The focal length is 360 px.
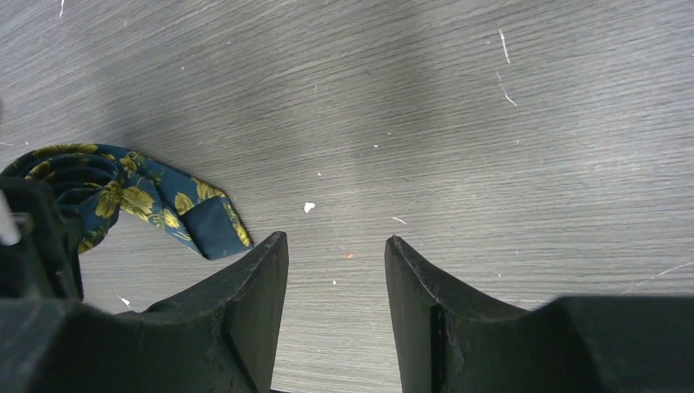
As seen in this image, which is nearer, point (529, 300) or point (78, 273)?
point (529, 300)

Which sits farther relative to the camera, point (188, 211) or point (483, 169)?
point (188, 211)

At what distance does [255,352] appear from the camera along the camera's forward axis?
9.2cm

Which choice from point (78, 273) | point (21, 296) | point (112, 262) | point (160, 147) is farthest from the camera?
point (112, 262)

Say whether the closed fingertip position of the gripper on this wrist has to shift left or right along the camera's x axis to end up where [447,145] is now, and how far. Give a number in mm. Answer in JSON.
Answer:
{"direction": "right", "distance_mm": 63}

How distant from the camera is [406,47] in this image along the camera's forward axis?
0.621 feet

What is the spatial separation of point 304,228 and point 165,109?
0.454ft

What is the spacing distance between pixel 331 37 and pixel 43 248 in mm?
193

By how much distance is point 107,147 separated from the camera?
28.0 cm

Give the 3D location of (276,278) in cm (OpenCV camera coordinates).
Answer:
(-2.3, 2.6, 12.0)

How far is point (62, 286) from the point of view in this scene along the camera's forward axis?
7.82 inches

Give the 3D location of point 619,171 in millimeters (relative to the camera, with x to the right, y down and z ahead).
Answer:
(139, -15, 176)

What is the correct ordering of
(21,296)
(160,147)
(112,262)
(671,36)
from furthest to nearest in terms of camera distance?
(112,262), (160,147), (21,296), (671,36)

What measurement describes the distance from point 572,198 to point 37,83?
16.58 inches

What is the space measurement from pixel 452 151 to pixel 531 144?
4.0 cm

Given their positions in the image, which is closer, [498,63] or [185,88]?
[498,63]

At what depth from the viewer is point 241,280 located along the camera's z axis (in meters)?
0.094

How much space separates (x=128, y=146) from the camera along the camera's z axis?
0.969 feet

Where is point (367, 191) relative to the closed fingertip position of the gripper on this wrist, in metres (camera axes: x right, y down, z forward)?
(0.019, -0.024, 0.081)

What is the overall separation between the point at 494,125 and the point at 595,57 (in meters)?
0.052

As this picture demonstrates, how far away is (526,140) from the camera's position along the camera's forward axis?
0.609ft

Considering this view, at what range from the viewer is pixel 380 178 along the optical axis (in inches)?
8.80

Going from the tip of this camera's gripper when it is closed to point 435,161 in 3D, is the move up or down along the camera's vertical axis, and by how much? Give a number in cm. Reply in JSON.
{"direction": "up", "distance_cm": 4.1}

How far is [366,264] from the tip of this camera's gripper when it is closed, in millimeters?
109

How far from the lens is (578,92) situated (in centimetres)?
17.0

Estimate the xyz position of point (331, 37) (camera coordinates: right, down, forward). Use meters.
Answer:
(-0.007, -0.094, 0.202)

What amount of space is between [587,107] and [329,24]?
141 millimetres
